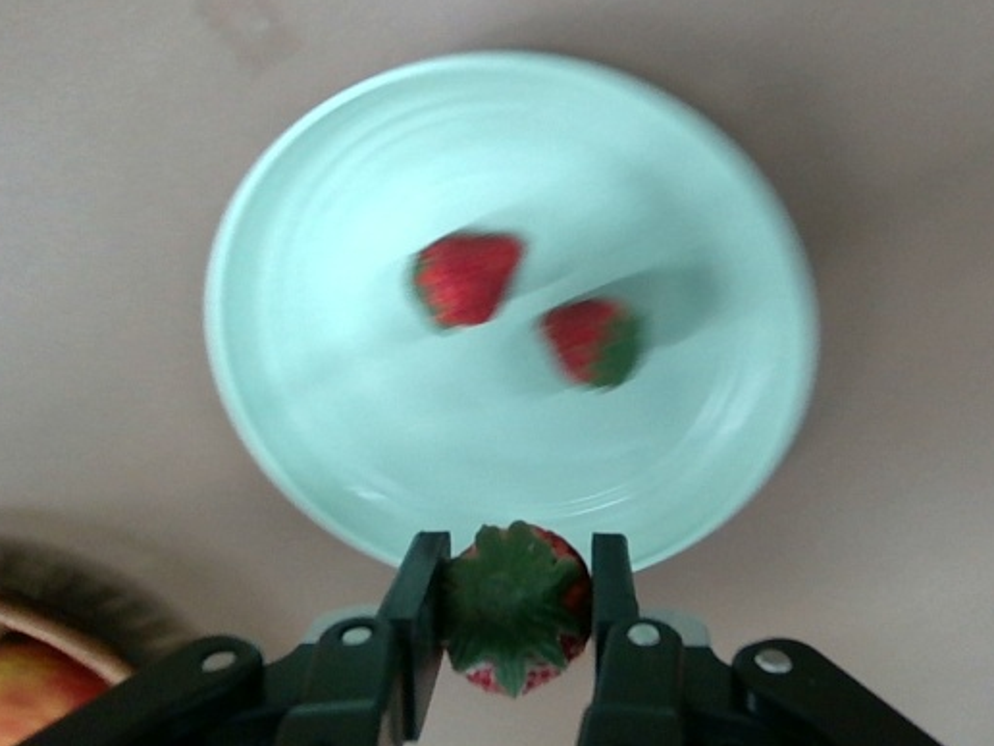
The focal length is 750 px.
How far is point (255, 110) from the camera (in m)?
0.240
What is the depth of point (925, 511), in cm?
29.6
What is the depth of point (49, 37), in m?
0.232
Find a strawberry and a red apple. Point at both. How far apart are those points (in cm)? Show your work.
Strawberry: pixel (517, 588), depth: about 14.1 cm
Red apple: pixel (22, 685), depth: about 29.2 cm
Offset across the image: about 22.7 cm
Depth offset = 29.2 - 14.1 = 15.1 cm
Straight-line distance = sqrt(offset across the image^2 + depth offset^2) = sqrt(22.7^2 + 15.1^2) = 27.3 cm
